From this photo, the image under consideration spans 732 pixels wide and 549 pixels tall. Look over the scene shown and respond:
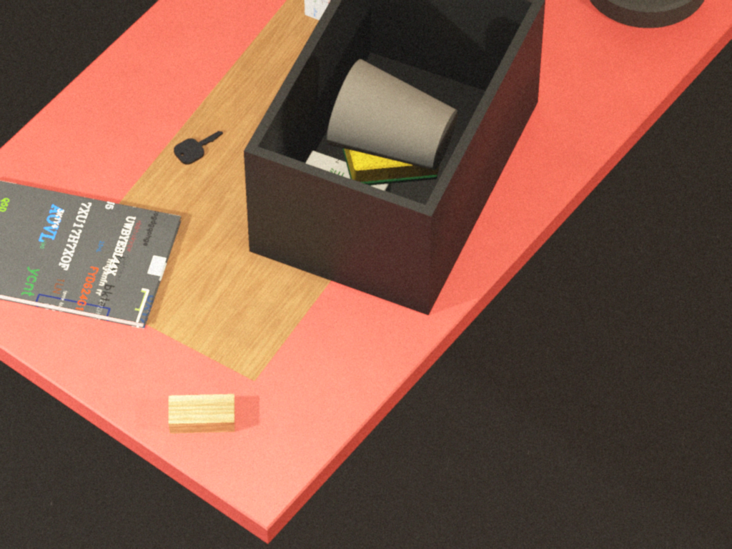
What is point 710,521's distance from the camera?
3.692m

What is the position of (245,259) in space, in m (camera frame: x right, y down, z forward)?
(-0.124, -0.015, 3.100)

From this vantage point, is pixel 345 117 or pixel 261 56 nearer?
pixel 345 117

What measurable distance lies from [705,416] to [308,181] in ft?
3.236

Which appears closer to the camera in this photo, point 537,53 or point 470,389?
point 537,53

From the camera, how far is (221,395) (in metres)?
2.983

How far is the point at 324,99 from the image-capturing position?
3140 millimetres

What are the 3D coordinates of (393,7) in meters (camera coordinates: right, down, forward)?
(0.029, -0.281, 3.176)

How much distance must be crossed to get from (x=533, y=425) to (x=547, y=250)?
270mm

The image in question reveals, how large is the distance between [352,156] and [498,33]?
0.223m

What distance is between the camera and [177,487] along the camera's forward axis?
3720 mm

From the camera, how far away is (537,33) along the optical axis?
310.0cm

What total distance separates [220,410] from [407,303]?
0.752 ft

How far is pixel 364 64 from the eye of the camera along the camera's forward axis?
3003 millimetres

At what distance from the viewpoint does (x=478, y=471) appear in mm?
3733

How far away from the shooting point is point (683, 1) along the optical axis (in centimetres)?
325.4
